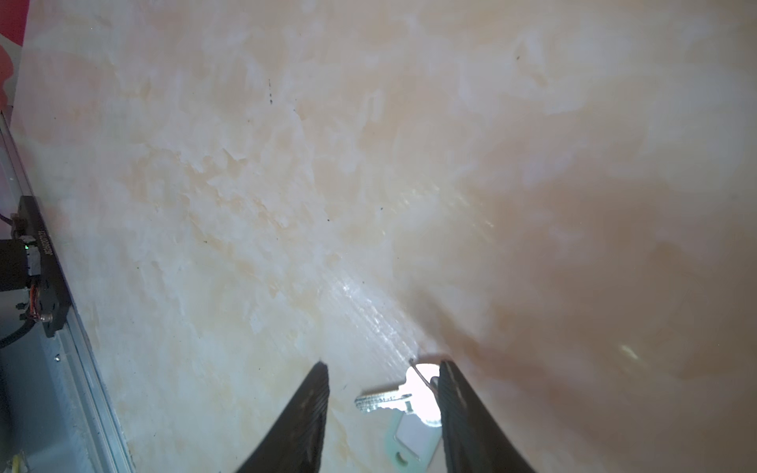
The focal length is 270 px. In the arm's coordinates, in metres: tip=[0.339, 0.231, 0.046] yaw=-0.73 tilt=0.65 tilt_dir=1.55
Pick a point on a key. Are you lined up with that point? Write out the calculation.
Key: pixel (414, 398)
Where the gripper would land if lowered vertically: (411, 341)
Gap right in the picture: about 0.001 m
Gap up in the picture: about -0.025 m
Picture right, in the arm's axes = (cos(yaw), sin(yaw)) = (cos(-0.73), sin(-0.73)) = (0.745, -0.667)
Picture up, in the arm's axes = (-sin(yaw), cos(yaw)) = (0.667, 0.745)
Move = gap right * picture right + gap up * picture up = 0.001 * (0.745, -0.667) + (-0.025) * (0.667, 0.745) = (-0.016, -0.019) m
Goal = tip + move = (0.339, 0.231) + (-0.016, -0.019) = (0.323, 0.212) m
Distance to move = sqrt((-0.016)^2 + (-0.019)^2) = 0.025 m
Lined up (within 0.02 m)? 0.025 >= 0.02, so no
